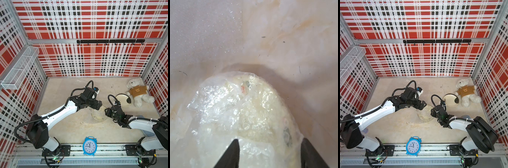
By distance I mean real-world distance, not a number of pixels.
How far is pixel <255, 20> from pixel <175, 103>?
248 mm

Quick one: depth of the loose bubble wrap sheet located at <195, 34>?
299 mm

How far is it from the loose bubble wrap sheet located at <195, 34> over to pixel <249, 61>?
190 mm

I want to know how far pixel <175, 103> is from the camera.
303 mm

Determine the distance from pixel <315, 54> to pixel <245, 125>.
112 mm

What's farther from the viewpoint: pixel <255, 20> or pixel <300, 58>?
pixel <255, 20>

Roughly how far is pixel <300, 58> from pixel <299, 44> in the actual scene?
16 mm

Of the two, pixel <315, 54> and pixel <245, 125>, which is closest to the camera?
pixel <315, 54>

